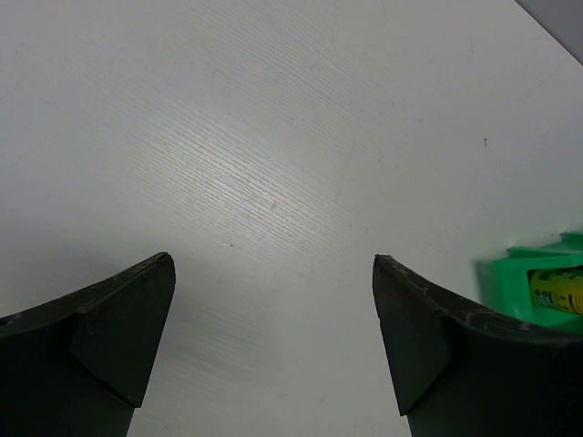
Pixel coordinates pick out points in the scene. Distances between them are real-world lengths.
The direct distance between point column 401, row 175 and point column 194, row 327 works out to 0.247 m.
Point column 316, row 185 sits 0.337 m from the camera.
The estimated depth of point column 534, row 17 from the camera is 0.426 m.
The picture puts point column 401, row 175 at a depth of 0.365 m.
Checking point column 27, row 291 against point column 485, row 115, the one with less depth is point column 27, row 291.
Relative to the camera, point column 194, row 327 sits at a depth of 0.303 m.
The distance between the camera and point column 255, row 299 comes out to 0.319 m.
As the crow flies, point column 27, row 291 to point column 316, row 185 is 0.249 m.
